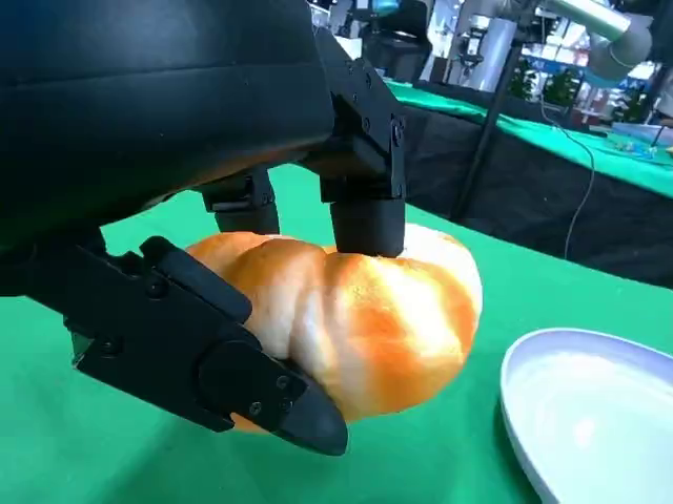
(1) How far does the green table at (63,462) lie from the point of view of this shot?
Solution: About 16.2 centimeters
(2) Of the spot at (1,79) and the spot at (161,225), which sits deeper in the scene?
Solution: The spot at (161,225)
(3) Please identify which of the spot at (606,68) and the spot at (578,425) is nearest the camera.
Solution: The spot at (578,425)
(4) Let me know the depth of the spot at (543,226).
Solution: About 92.4 centimeters
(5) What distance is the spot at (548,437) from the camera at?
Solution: About 22.2 centimeters
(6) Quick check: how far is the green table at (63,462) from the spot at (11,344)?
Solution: About 8.4 centimeters
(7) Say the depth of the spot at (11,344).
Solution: About 21.0 centimeters
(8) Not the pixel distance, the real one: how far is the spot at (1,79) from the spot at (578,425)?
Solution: About 28.4 centimeters
